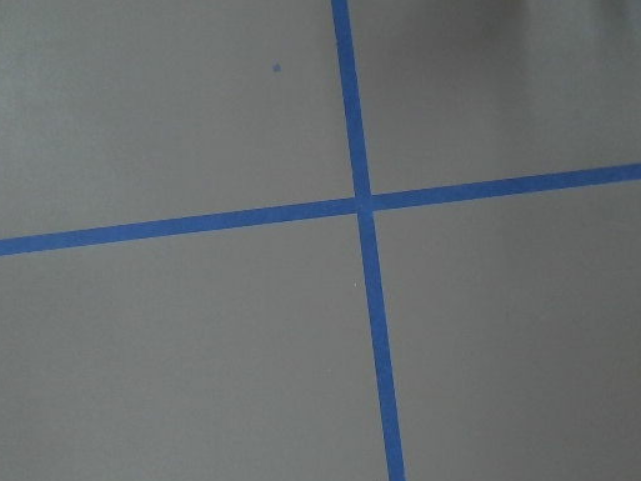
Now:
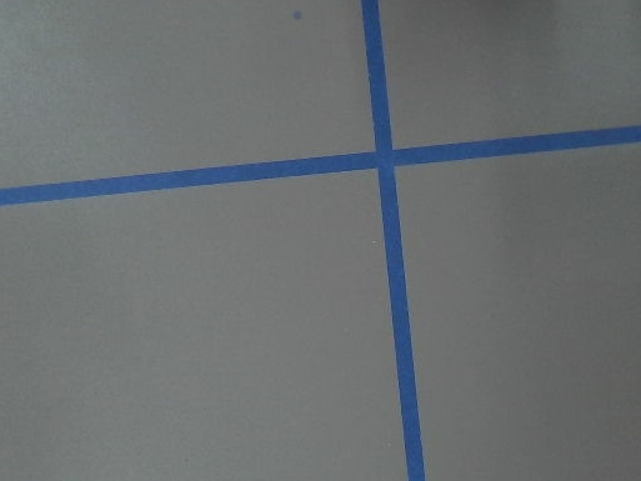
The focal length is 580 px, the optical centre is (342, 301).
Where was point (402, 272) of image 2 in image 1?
[383, 314]
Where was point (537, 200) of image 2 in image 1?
[512, 241]
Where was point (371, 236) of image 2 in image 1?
[352, 279]
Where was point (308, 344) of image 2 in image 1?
[292, 385]
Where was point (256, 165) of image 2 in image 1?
[239, 213]
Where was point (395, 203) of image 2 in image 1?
[374, 246]
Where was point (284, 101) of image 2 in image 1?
[265, 151]
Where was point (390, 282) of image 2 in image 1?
[371, 324]
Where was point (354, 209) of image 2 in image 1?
[334, 253]
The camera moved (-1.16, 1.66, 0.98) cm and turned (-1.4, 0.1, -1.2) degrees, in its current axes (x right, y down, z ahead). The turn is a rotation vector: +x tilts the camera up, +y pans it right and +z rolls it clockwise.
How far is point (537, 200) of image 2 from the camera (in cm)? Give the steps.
In image 1: (512, 241)
Lens distortion: small
Corrected for the turn = (512, 241) rotated by (1.4, -0.1, 1.2) degrees = (513, 230)
Disparity in y = 230 - 200 = 30 px
Pixels from centre = 230 - 301 = -71 px
Depth = (focal length × move down - pixels from centre × move ahead) / disparity = (580 × 1.66 - (-71) × 0.98) / 30 = (962.8 - (-69.58)) / 30 = 1032.38 / 30 = 34.4 cm
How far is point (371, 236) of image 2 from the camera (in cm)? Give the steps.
In image 1: (352, 279)
Lens distortion: small
Corrected for the turn = (352, 279) rotated by (1.4, -0.1, 1.2) degrees = (352, 265)
Disparity in y = 265 - 236 = 29 px
Pixels from centre = 265 - 301 = -36 px
Depth = (focal length × move down - pixels from centre × move ahead) / disparity = (580 × 1.66 - (-36) × 0.98) / 29 = (962.8 - (-35.28)) / 29 = 998.08 / 29 = 34.4 cm
